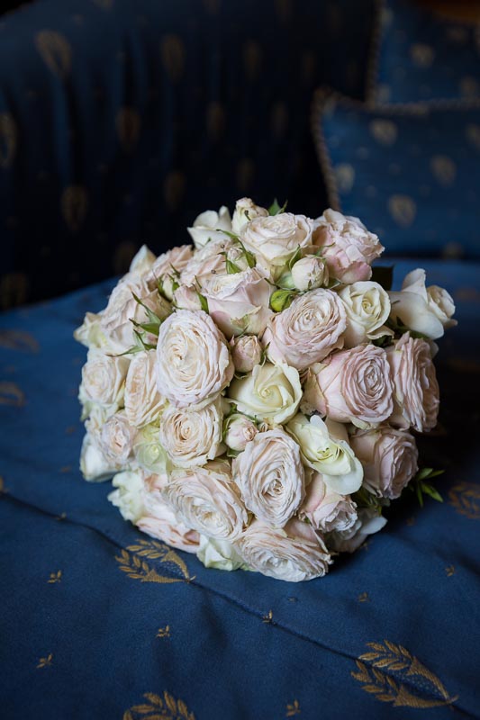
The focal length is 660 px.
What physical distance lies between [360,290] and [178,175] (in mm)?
1187

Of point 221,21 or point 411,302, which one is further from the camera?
point 221,21

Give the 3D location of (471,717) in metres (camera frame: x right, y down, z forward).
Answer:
(0.18, 0.28, 0.51)

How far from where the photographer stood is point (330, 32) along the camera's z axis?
6.35 ft

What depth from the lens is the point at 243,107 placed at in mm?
1770

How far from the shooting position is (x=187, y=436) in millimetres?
573

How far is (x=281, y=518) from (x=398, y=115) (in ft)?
4.71

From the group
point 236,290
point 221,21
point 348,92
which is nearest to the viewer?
point 236,290

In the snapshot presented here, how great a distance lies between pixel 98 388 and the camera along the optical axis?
25.1 inches

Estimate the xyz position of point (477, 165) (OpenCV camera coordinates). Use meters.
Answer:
(0.60, -0.49, 1.65)

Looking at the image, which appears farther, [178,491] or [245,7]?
[245,7]

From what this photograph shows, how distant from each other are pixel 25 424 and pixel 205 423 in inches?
18.2

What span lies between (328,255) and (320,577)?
32 cm

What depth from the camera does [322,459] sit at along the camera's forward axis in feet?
1.84

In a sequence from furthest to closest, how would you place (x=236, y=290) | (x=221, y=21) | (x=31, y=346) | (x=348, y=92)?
(x=348, y=92)
(x=221, y=21)
(x=31, y=346)
(x=236, y=290)

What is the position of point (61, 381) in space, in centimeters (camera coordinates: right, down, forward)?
(-29, 3, 106)

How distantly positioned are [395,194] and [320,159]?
0.96ft

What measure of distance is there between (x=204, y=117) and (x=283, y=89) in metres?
0.30

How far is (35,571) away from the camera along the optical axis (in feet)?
2.12

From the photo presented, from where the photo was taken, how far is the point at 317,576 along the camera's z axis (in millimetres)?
631

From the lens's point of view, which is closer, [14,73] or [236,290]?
[236,290]

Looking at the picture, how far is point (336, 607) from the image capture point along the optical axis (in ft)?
2.00

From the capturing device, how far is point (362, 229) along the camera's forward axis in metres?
0.62
